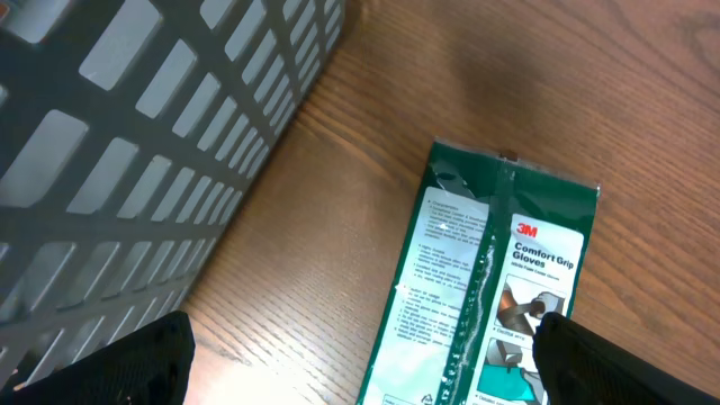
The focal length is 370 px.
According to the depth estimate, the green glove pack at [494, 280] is 272 millimetres from the camera.
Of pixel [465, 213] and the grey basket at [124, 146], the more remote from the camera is pixel [465, 213].
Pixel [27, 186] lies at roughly 89 millimetres from the camera.
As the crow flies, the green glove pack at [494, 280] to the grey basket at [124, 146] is 247 millimetres.
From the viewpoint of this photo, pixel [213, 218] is 222 millimetres away.
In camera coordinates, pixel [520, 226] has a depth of 280 millimetres.
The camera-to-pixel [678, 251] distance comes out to 290 millimetres.
